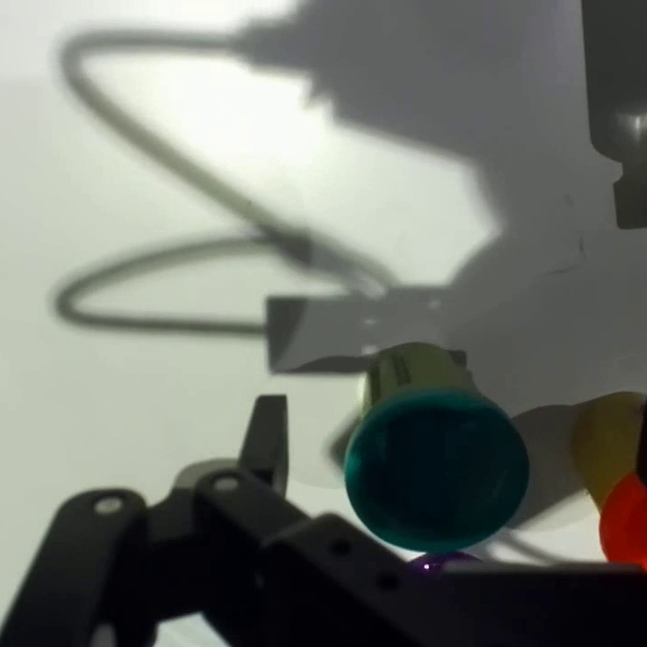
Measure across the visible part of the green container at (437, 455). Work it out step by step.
Actual size ≈ 4.5 cm
Opposite edges: (356, 430), (528, 475)
Apparent size = √((528 - 356)² + (475 - 430)²) = 178 px
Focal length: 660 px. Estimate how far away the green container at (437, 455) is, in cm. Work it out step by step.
Distance = focal length × actual size / apparent size = 660 × 4.5 / 178 = 16.7 cm
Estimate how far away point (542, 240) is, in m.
0.215
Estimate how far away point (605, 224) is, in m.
0.213
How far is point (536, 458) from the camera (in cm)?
24.5
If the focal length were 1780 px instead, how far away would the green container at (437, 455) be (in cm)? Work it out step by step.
Distance = focal length × actual size / apparent size = 1780 × 4.5 / 178 = 45.0 cm
